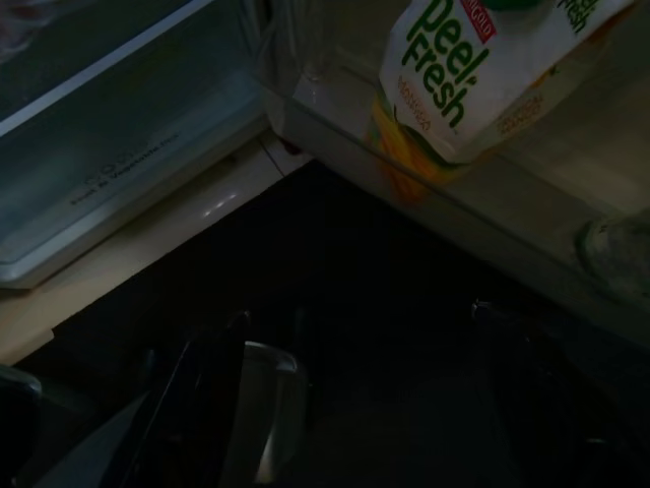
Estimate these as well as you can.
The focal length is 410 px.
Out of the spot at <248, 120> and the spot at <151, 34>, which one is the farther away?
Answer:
spot at <248, 120>
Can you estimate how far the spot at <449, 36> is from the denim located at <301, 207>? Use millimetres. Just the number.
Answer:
Not visible
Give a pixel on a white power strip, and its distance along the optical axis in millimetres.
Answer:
No white power strip in this image
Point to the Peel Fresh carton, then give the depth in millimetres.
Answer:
<477, 72>, 156 mm
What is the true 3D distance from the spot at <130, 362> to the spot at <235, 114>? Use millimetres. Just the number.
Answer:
383
